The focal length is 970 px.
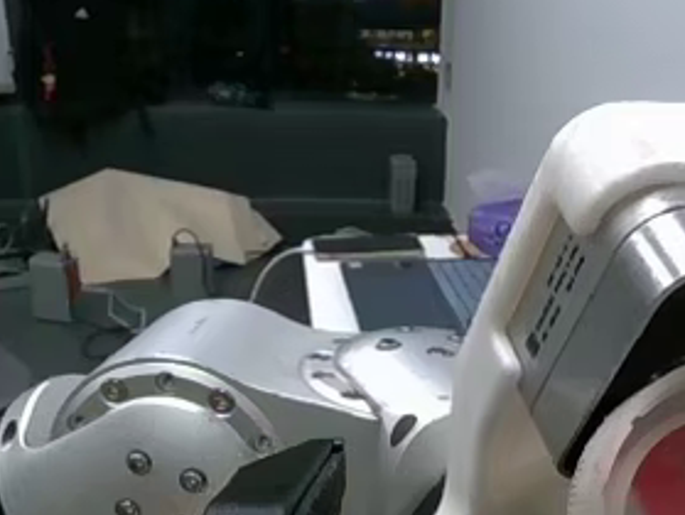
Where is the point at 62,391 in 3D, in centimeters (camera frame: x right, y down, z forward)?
(-6.6, 3.2, 23.3)

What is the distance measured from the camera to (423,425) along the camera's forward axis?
19.2cm

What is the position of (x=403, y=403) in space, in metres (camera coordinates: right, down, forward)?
(0.013, 0.031, 0.202)

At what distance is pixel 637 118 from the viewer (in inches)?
4.68

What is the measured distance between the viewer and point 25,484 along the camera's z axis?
224mm

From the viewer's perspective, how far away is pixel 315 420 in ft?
0.681

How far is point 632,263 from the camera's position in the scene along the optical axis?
10.8 centimetres

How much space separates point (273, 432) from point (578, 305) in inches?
4.18

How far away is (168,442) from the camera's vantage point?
0.211 metres

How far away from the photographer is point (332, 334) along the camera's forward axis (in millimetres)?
247

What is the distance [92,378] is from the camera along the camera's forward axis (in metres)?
0.223

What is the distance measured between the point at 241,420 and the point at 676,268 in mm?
125

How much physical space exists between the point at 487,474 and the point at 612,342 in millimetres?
40

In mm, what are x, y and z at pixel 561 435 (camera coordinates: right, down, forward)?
(29, 23, 124)

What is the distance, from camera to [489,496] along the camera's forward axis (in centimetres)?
14.5

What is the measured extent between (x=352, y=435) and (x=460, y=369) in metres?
0.058

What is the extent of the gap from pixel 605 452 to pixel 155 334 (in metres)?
0.143
